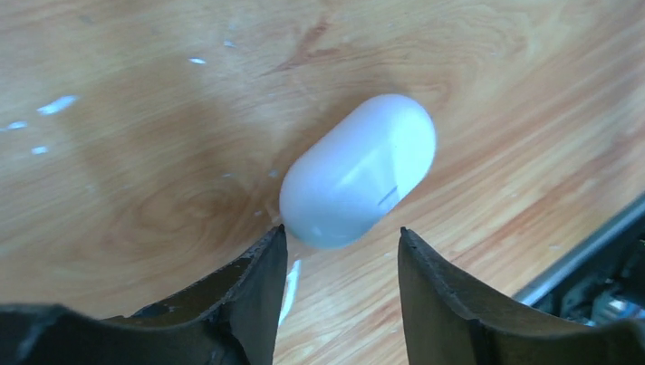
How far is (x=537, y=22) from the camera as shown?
0.594 feet

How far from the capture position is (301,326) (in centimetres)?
17.7

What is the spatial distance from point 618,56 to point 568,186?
83 millimetres

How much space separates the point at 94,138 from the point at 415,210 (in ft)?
0.437

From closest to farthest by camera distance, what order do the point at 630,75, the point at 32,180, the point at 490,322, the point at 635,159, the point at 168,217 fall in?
the point at 490,322, the point at 32,180, the point at 168,217, the point at 630,75, the point at 635,159

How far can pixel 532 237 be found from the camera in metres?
0.248

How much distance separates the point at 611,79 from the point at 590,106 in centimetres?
2.2

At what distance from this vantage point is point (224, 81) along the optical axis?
12.5cm

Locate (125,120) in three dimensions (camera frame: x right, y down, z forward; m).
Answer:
(-0.056, -0.018, 0.116)

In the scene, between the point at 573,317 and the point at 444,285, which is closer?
the point at 444,285

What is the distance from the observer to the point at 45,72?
0.104m

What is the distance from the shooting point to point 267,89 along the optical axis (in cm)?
13.2

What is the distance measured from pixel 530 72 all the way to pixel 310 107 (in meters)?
0.123

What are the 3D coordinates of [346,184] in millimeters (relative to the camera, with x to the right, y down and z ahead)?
(8, 1, 129)

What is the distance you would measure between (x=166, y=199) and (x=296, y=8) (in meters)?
0.074

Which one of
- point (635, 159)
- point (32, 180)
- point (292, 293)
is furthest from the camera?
point (635, 159)

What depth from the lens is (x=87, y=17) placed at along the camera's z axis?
0.340ft

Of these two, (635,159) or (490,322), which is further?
(635,159)

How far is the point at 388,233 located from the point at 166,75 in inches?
4.51

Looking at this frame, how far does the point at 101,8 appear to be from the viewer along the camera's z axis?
4.11 inches

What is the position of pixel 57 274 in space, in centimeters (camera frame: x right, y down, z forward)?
(-8.0, 2.8, 12.2)

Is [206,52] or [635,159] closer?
[206,52]

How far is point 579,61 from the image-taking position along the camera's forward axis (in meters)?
0.206
